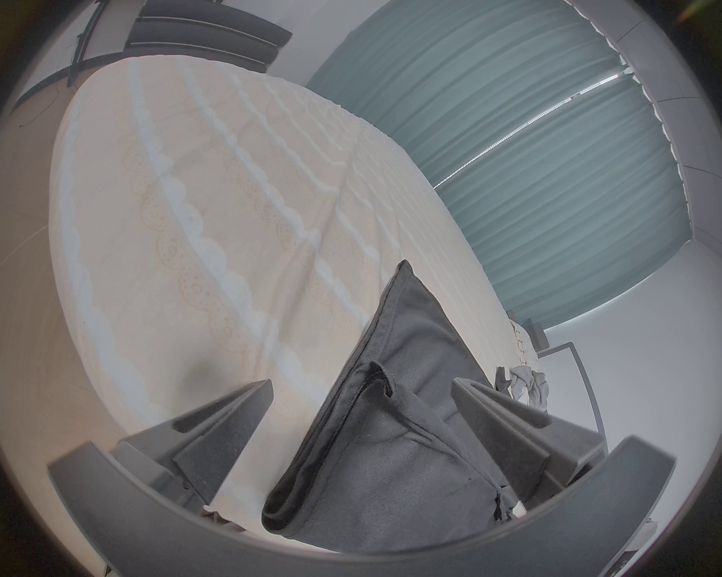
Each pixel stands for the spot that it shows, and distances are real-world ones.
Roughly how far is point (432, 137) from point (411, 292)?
5.364ft

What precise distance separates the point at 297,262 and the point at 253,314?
5.3 centimetres

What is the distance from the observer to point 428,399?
0.185 metres

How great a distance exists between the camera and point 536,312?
148.7cm

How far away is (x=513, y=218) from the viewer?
1.247 meters

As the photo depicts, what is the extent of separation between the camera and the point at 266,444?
81 mm

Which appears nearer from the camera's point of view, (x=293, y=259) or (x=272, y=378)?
(x=272, y=378)

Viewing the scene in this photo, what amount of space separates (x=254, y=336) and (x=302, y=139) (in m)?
0.283

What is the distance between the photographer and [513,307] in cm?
157.9

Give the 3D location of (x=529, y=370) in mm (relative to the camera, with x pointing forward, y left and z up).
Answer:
(586, -670, -325)

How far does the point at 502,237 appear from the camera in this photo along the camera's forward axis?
1354 millimetres

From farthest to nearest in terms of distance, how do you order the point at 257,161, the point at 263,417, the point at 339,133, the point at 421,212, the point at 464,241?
the point at 464,241 > the point at 421,212 > the point at 339,133 > the point at 257,161 > the point at 263,417

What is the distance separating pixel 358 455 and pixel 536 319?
2258 mm

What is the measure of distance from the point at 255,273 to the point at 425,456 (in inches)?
8.23

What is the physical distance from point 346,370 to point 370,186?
12.11 inches

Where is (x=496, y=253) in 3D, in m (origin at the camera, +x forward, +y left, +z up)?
(1.433, -1.158, 0.302)

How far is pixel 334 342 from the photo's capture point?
143 mm

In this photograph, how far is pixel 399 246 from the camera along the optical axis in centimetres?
29.4

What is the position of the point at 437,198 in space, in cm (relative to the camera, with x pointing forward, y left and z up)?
(95.8, -41.9, 48.6)

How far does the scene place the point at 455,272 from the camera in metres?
0.503

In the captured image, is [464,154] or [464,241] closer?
[464,241]

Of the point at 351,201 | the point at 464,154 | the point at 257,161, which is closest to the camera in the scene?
the point at 257,161

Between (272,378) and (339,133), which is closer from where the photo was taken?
(272,378)
